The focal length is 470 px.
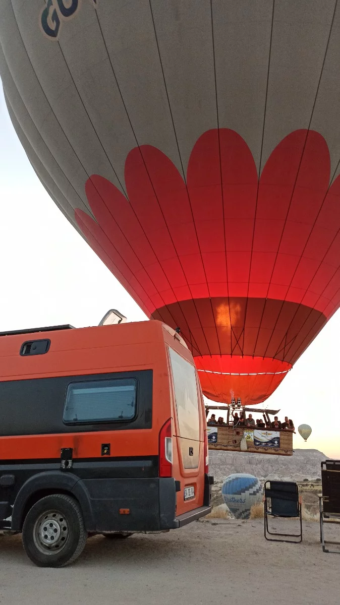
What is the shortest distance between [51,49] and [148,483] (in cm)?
1203

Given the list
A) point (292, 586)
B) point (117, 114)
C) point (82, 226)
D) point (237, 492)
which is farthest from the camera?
point (82, 226)

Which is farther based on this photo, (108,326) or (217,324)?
(217,324)

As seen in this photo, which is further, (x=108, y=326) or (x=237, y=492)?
(x=237, y=492)

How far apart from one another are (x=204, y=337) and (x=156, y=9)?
8.76 meters

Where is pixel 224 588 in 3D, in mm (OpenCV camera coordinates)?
(445, 2347, 3873)

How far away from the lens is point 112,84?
1191 cm

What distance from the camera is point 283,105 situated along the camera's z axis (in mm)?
11211

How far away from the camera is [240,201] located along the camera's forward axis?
12492 mm

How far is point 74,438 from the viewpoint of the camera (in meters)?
4.98

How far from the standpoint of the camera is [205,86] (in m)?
11.2

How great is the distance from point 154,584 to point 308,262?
10874mm

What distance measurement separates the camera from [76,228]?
1781 centimetres

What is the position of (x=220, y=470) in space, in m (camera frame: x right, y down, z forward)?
(3.36, 11.24, 31.59)

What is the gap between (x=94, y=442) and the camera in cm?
487

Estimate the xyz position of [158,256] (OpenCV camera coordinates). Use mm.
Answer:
(-337, -1370, 13992)

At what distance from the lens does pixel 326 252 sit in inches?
525

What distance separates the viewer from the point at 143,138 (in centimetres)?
1223

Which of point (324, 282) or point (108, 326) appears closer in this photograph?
point (108, 326)

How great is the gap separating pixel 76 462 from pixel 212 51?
9.78 metres

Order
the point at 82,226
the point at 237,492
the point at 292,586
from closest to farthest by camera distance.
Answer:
the point at 292,586
the point at 237,492
the point at 82,226

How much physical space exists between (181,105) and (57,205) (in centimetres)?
843

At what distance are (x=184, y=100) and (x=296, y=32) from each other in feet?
9.38
